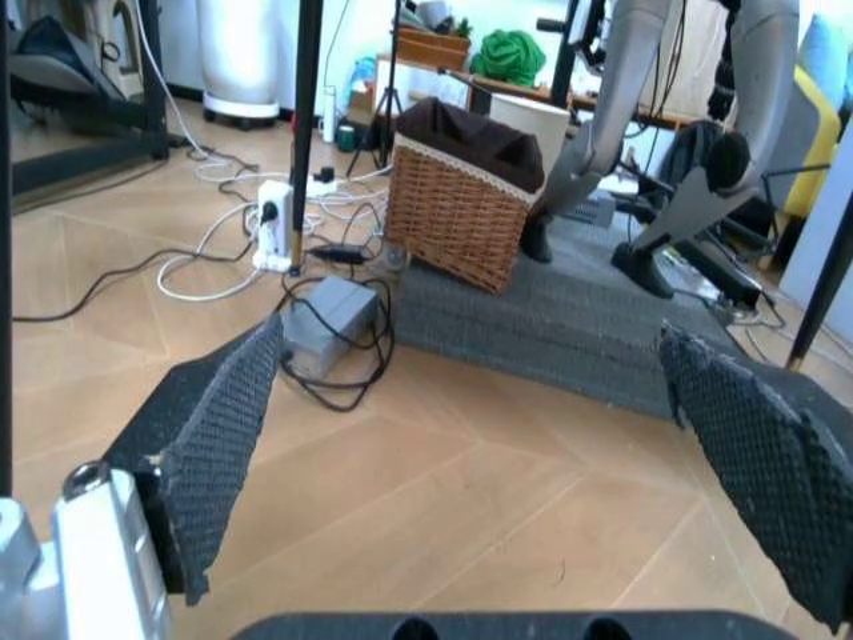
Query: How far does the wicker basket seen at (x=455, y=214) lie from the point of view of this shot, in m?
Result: 0.922 metres.
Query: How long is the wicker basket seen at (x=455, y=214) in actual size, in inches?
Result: 11.3 inches.
